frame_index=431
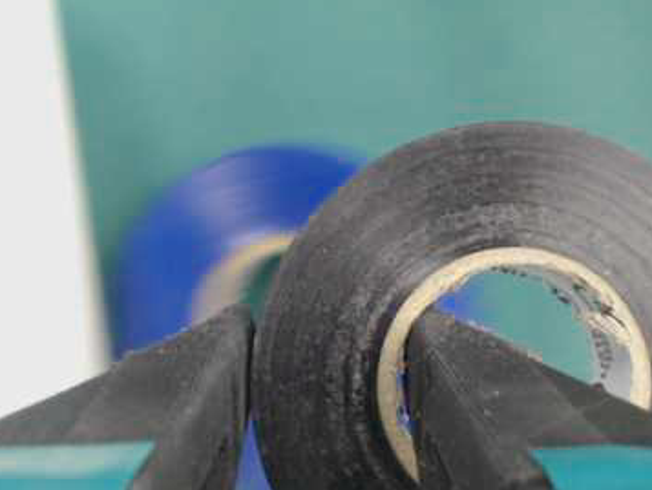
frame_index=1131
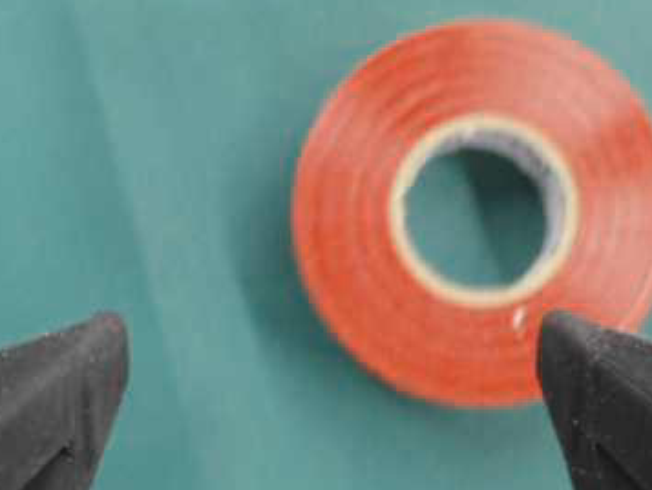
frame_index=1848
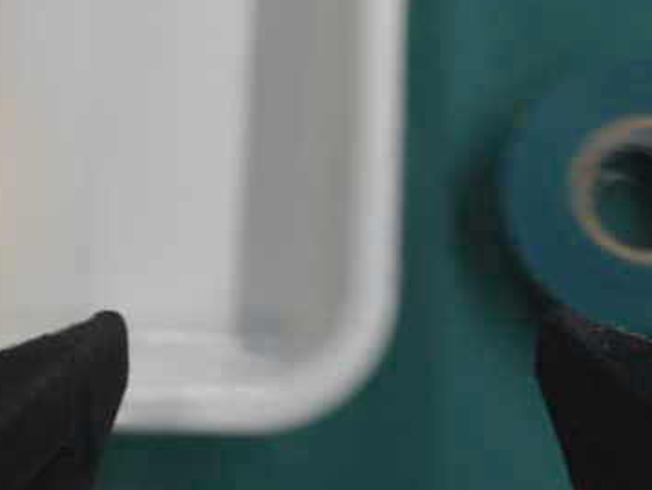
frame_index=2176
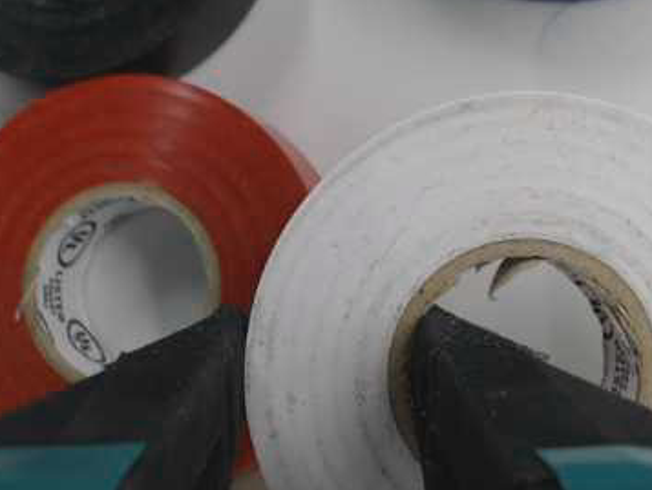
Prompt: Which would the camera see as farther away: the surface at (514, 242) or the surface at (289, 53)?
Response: The surface at (289, 53).

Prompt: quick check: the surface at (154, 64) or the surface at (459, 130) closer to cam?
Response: The surface at (459, 130).

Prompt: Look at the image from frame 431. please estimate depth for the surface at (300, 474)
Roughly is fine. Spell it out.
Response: One hundred thirty-nine millimetres.

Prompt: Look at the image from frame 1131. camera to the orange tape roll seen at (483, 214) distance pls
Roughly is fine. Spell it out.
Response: Two hundred forty-five millimetres.

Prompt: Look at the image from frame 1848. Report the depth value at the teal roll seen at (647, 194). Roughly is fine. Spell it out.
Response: Three hundred millimetres.

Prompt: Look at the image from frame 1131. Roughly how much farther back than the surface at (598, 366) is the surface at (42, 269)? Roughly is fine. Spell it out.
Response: One hundred three millimetres.

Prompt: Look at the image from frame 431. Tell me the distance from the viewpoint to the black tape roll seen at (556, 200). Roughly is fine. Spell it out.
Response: One hundred forty-one millimetres.

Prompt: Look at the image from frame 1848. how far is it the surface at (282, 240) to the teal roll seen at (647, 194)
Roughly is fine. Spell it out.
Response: Ninety-four millimetres.

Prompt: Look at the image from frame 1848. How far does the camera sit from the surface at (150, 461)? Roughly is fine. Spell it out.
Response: Two hundred ninety millimetres.

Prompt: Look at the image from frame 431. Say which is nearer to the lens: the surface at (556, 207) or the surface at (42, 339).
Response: The surface at (556, 207).

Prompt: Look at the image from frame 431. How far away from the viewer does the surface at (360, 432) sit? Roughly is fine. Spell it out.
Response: One hundred thirty-nine millimetres.

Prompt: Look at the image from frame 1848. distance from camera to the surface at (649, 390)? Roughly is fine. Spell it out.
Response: One hundred twenty-five millimetres.

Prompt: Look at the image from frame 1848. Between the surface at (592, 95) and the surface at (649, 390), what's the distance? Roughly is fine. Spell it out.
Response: One hundred seventy-five millimetres.

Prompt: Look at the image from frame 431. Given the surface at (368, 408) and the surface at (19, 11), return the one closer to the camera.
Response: The surface at (368, 408).

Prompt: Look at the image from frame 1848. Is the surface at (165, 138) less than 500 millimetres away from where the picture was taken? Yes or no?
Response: Yes.

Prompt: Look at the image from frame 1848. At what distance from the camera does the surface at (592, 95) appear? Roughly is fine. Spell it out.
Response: Two hundred ninety millimetres.

